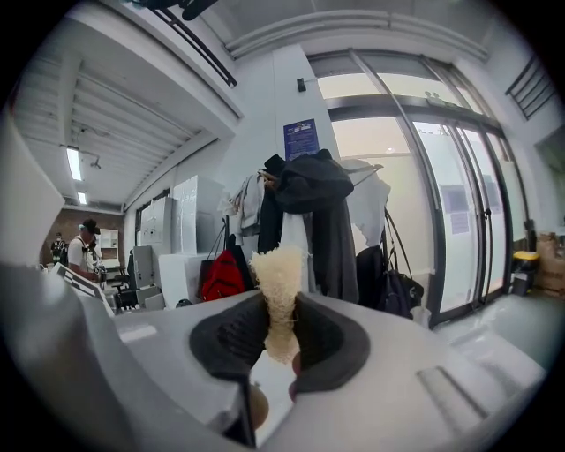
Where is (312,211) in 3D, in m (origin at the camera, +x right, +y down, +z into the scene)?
(0.124, -0.064, 0.583)

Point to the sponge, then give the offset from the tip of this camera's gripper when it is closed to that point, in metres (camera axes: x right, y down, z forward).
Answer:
(281,291), offset (0.005, -0.006, -0.019)

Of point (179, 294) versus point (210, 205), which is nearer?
point (179, 294)

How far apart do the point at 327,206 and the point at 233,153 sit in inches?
52.41

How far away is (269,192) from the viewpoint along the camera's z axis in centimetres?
70.3

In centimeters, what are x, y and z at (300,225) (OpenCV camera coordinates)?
(7.4, 0.0, 59.7)

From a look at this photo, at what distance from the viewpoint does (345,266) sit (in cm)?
53.6

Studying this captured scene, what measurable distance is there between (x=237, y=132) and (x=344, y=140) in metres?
1.301

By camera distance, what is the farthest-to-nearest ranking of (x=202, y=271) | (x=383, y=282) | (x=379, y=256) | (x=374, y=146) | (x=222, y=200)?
(x=374, y=146) > (x=222, y=200) > (x=202, y=271) > (x=379, y=256) > (x=383, y=282)

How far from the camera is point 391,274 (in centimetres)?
55.9

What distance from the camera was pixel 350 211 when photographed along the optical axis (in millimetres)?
718

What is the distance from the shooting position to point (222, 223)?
1.223 m

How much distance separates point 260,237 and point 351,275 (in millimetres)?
467

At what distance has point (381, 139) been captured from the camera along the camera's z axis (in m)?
1.176

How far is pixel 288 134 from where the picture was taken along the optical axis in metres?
1.126

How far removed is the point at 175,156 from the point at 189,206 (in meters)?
1.626

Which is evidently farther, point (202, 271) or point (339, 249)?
point (202, 271)

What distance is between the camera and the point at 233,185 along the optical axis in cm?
129.2
